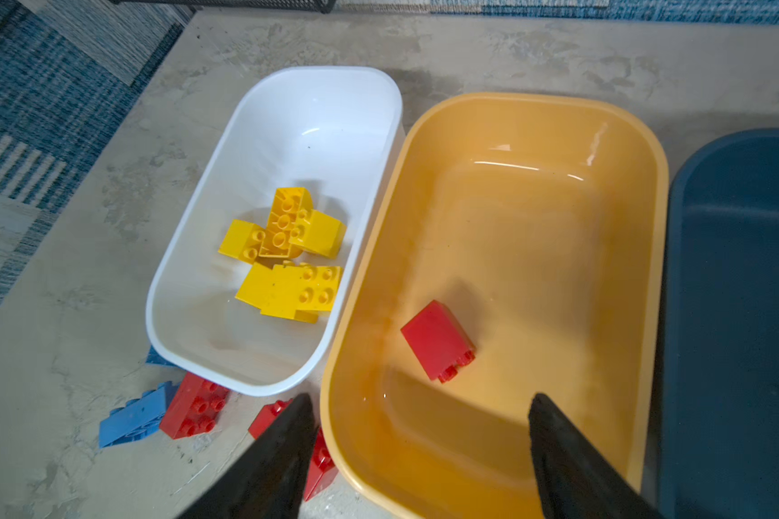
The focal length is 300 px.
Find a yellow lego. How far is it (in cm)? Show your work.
Pixel: (244, 236)
Opposite edges: (226, 233), (259, 248)
Apparent size = √((259 − 226)² + (248 − 233)²) = 36 px
Physical size ≈ 3.2 cm
Depth = focal length × physical size ÷ apparent size = 300 × 3.2 ÷ 36 = 26.7 cm
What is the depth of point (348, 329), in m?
0.187
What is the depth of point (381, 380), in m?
0.228
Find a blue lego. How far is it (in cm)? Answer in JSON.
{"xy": [130, 424], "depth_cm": 24.2}
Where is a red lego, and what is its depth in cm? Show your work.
Pixel: (433, 334)
Opposite edges: (416, 355), (461, 327)
Apparent size = √((461 − 416)² + (355 − 327)²) = 53 px
Physical size ≈ 3.5 cm
Depth = focal length × physical size ÷ apparent size = 300 × 3.5 ÷ 53 = 19.8 cm
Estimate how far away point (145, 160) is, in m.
0.394
